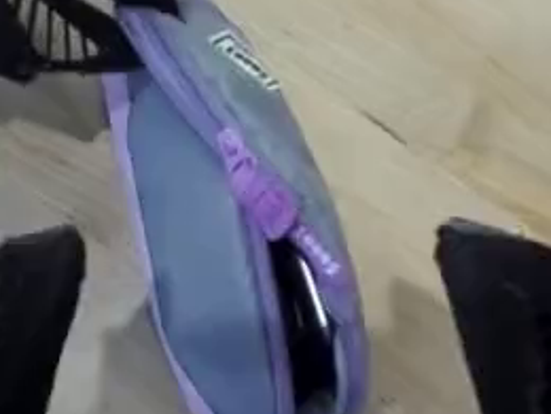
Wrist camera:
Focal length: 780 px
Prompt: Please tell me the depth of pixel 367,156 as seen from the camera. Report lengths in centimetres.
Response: 40.4 cm

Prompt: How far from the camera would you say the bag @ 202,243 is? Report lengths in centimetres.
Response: 31.3 cm

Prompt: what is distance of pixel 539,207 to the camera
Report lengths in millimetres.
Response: 405 mm

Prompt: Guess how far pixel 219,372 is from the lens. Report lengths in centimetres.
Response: 31.9 cm

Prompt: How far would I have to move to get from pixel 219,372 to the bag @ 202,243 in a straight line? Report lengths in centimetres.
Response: 5.4 cm

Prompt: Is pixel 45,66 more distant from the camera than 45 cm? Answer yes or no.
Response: no

